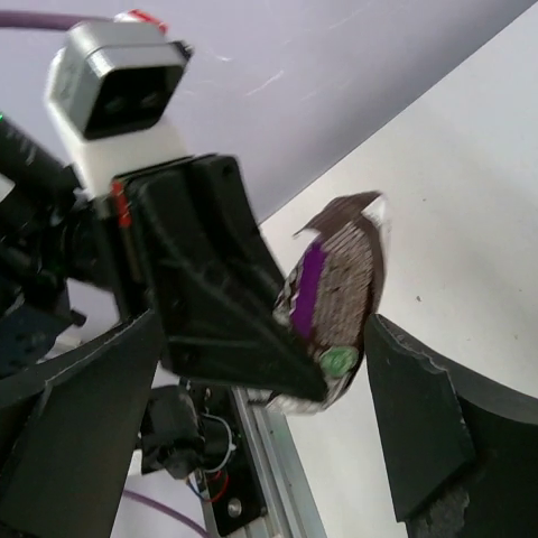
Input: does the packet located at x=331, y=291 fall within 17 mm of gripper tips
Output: no
